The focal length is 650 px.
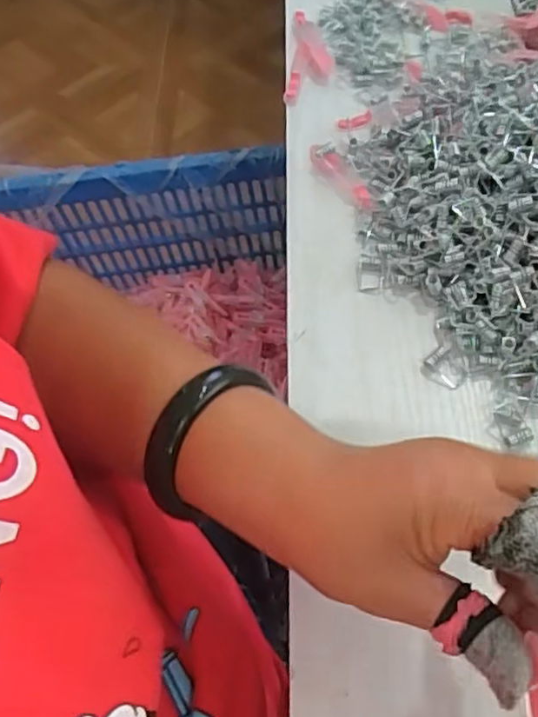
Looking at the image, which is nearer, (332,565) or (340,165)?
(332,565)

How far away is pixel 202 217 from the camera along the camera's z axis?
39.80 inches

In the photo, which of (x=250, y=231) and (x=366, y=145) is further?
(x=250, y=231)

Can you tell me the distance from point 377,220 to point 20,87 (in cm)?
161.2

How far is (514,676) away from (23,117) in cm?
177.8

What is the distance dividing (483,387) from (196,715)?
0.21 meters

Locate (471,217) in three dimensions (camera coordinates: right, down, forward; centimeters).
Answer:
(11.7, -8.1, 35.8)

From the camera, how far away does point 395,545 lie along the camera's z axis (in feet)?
0.71

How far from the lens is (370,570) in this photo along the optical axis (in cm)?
22.3

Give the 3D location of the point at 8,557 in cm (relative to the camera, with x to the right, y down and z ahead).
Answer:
(-8.5, 6.5, 23.1)

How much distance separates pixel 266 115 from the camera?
1.62m

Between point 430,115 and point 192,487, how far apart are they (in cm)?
28.9

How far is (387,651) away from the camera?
0.939 ft

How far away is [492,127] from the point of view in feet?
1.23

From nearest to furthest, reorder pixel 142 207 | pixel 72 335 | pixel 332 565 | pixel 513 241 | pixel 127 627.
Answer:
pixel 332 565 → pixel 127 627 → pixel 72 335 → pixel 513 241 → pixel 142 207

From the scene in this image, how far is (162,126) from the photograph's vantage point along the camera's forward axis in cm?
164.0

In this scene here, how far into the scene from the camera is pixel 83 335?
0.31 meters

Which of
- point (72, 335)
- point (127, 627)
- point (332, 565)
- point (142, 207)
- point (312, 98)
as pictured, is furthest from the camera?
point (142, 207)

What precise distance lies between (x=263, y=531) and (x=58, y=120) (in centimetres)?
160.3

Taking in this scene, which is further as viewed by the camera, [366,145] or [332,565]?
[366,145]

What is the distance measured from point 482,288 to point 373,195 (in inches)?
3.97

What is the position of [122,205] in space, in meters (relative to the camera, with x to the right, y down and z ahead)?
(-0.207, -0.224, 0.958)

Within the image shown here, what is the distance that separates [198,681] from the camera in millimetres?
323
